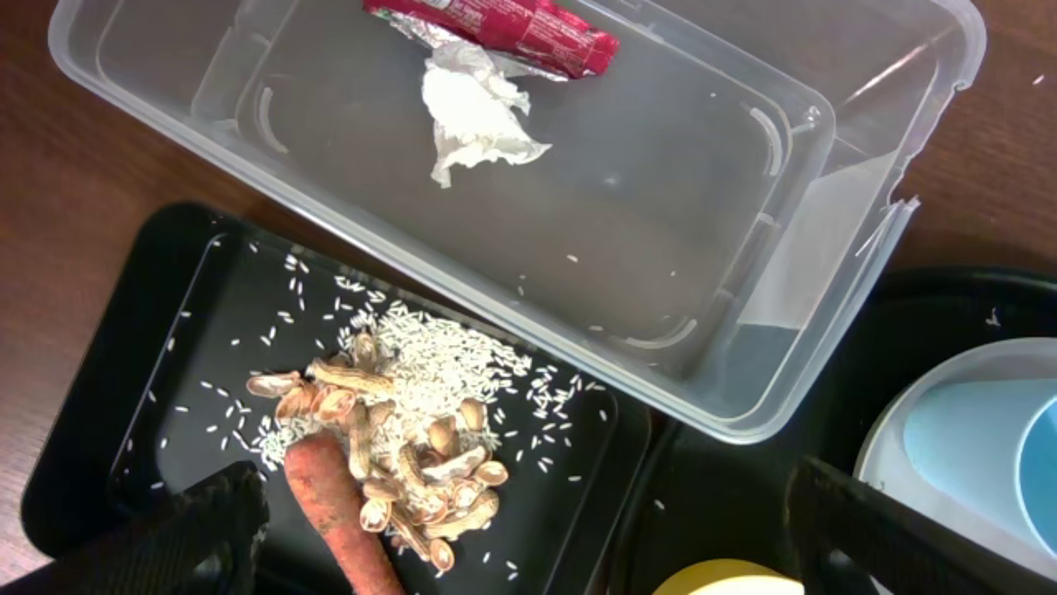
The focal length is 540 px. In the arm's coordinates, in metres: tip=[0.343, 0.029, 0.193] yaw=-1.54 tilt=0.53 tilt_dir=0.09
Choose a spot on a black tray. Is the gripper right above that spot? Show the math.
Black tray: at (203, 291)
Going straight down, the gripper lands at: (537, 387)
Error right in the image ≈ -0.191 m
Error up in the image ≈ 0.051 m
Image right, in the arm's axes = (cos(yaw), sin(yaw)) = (cos(-1.54), sin(-1.54)) = (0.031, -1.000)
Image up, in the arm's axes = (-sin(yaw), cos(yaw)) = (1.000, 0.031)
Move = error right × image right + error up × image up = -0.191 × (0.031, -1.000) + 0.051 × (1.000, 0.031) = (0.045, 0.193) m
Goal = tip + move = (0.343, 0.029) + (0.045, 0.193) = (0.388, 0.222) m
Length of the move = √(0.045² + 0.193²) = 0.198 m
Lined up (within 0.02 m)? 0.198 ≥ 0.02, so no
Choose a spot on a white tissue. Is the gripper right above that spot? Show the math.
White tissue: at (471, 96)
Going straight down, the gripper lands at: (537, 387)
Error right in the image ≈ -0.033 m
Error up in the image ≈ 0.143 m
Image right, in the arm's axes = (cos(yaw), sin(yaw)) = (cos(-1.54), sin(-1.54)) = (0.031, -1.000)
Image up, in the arm's axes = (-sin(yaw), cos(yaw)) = (1.000, 0.031)
Move = error right × image right + error up × image up = -0.033 × (0.031, -1.000) + 0.143 × (1.000, 0.031) = (0.142, 0.037) m
Goal = tip + move = (0.343, 0.029) + (0.142, 0.037) = (0.485, 0.066) m
Length of the move = √(0.142² + 0.037²) = 0.147 m
Lined up (within 0.02 m)? 0.147 ≥ 0.02, so no
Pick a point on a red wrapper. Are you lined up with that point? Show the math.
Red wrapper: at (526, 27)
Going straight down, the gripper lands at: (537, 387)
Error right in the image ≈ -0.008 m
Error up in the image ≈ 0.198 m
Image right, in the arm's axes = (cos(yaw), sin(yaw)) = (cos(-1.54), sin(-1.54)) = (0.031, -1.000)
Image up, in the arm's axes = (-sin(yaw), cos(yaw)) = (1.000, 0.031)
Move = error right × image right + error up × image up = -0.008 × (0.031, -1.000) + 0.198 × (1.000, 0.031) = (0.198, 0.014) m
Goal = tip + move = (0.343, 0.029) + (0.198, 0.014) = (0.541, 0.043) m
Length of the move = √(0.198² + 0.014²) = 0.198 m
Lined up (within 0.02 m)? 0.198 ≥ 0.02, so no
